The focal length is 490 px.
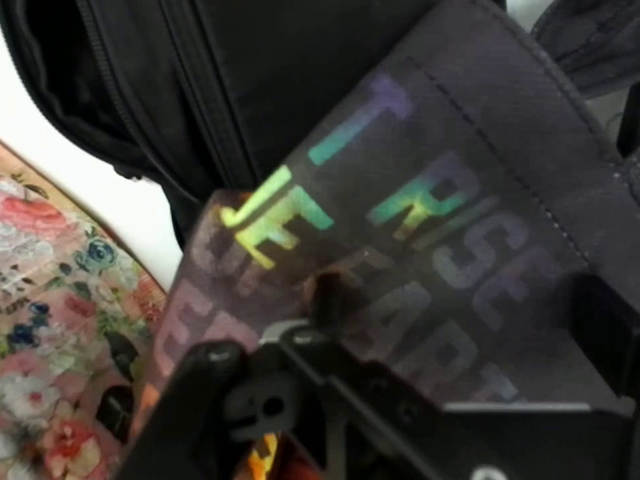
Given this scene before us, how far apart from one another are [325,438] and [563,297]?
0.285 feet

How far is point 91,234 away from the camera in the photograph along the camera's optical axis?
0.337 m

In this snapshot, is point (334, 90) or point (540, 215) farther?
point (334, 90)

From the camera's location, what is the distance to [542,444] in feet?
0.274

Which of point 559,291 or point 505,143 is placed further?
point 559,291

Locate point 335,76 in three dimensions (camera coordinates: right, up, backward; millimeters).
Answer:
(5, 52, -156)

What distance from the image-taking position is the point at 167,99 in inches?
6.91

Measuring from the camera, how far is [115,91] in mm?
178

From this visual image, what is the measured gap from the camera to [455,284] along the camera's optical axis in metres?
0.145

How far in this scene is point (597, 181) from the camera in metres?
0.128

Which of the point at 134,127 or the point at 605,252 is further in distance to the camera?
the point at 134,127

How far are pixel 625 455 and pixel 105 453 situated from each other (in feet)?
0.819

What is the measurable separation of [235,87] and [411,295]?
0.278ft

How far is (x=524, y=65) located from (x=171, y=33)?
0.105 metres

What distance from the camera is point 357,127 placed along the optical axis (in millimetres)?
127

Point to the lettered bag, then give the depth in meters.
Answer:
(413, 227), 0.138 meters

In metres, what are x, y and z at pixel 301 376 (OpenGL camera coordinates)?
(-0.004, -0.030, -0.109)

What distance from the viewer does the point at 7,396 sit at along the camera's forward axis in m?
0.222
